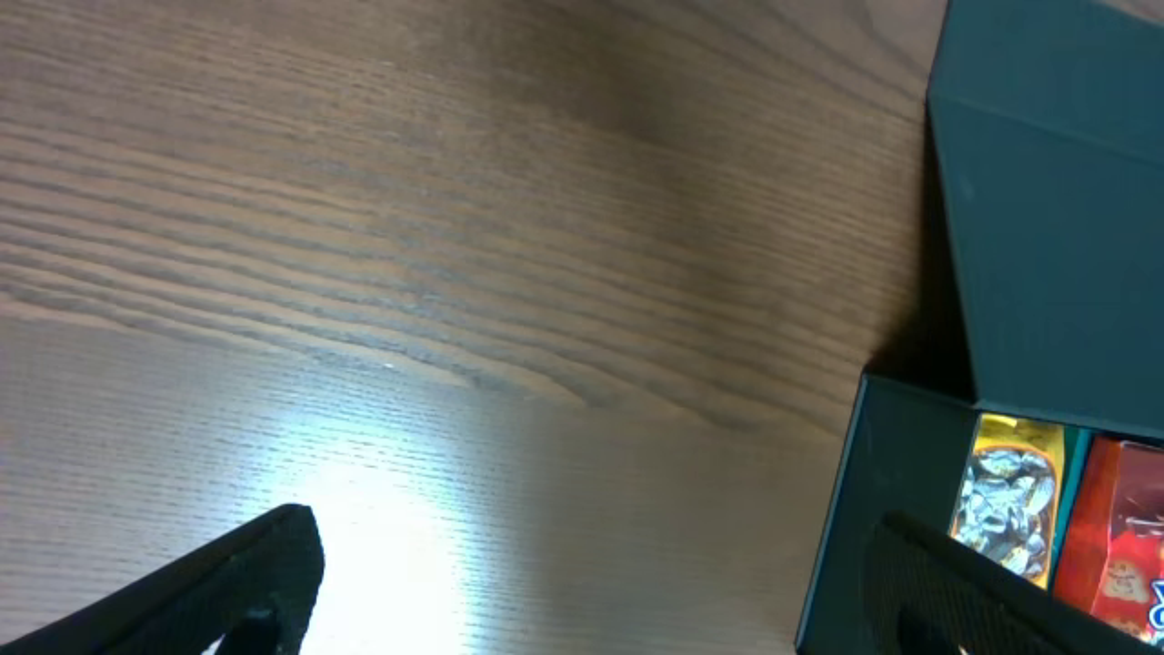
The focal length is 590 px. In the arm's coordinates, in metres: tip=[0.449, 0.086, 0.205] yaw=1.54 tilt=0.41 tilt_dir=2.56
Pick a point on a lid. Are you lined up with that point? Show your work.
Lid: pixel (1048, 66)
Where the gripper would land: (490, 350)
Error right in the image ≈ 0.330 m
Error up in the image ≈ 0.167 m
Image right, in the arm's axes = (cos(yaw), sin(yaw)) = (cos(1.54), sin(1.54)) = (0.031, 1.000)
Image up, in the arm's axes = (-sin(yaw), cos(yaw)) = (-1.000, 0.031)
Move = error right × image right + error up × image up = 0.330 × (0.031, 1.000) + 0.167 × (-1.000, 0.031) = (-0.157, 0.335) m
Target = tip + move = (0.449, 0.086) + (-0.157, 0.335) = (0.292, 0.421) m
Length of the move = √((-0.157)² + 0.335²) = 0.370 m
Lined up (within 0.02 m)? 0.370 ≥ 0.02, so no
